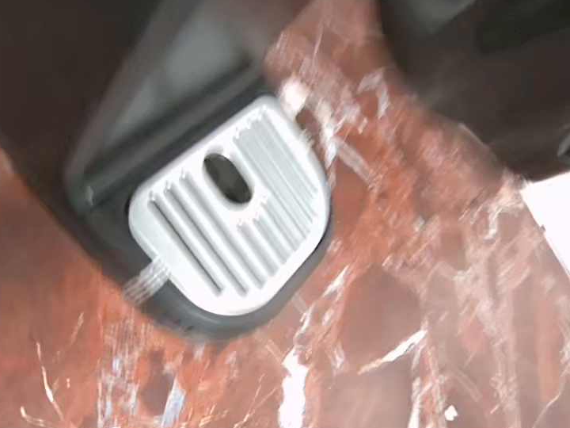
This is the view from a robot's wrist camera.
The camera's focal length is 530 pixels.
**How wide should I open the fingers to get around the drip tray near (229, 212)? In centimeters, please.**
7.1 cm

